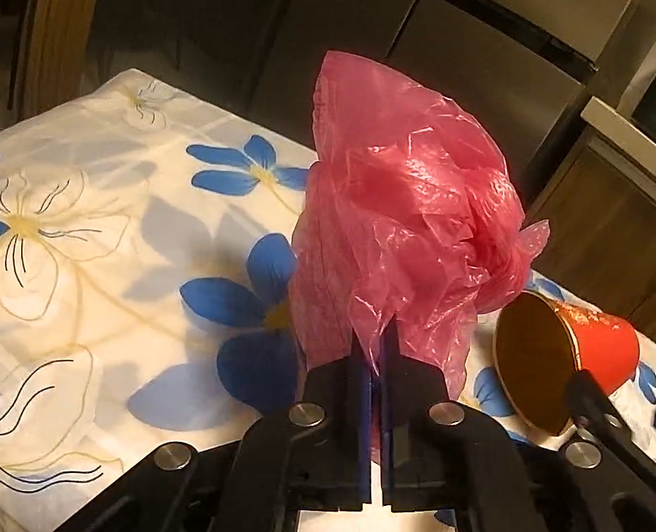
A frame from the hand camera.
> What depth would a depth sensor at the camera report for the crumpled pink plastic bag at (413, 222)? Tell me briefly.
4.6 inches or so.
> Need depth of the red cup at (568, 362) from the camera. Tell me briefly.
Maybe 7.7 inches.
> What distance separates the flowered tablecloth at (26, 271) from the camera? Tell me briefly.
Close to 6.2 inches.
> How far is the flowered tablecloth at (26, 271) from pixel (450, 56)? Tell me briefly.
~30.3 inches
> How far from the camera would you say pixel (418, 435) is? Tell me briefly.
Somewhere near 3.1 inches.
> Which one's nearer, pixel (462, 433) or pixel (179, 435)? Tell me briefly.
Should be pixel (462, 433).
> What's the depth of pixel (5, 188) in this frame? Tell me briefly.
About 7.3 inches.
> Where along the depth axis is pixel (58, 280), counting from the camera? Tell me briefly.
Somewhere near 6.5 inches.
